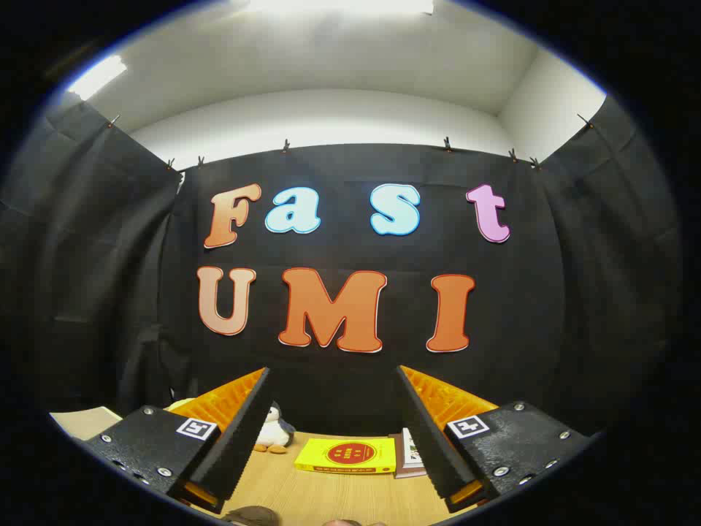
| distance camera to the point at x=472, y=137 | 37.2in |
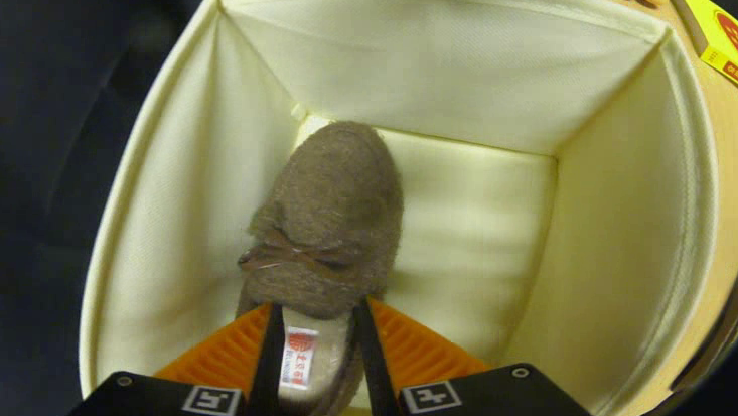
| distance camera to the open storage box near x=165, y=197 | 5.4in |
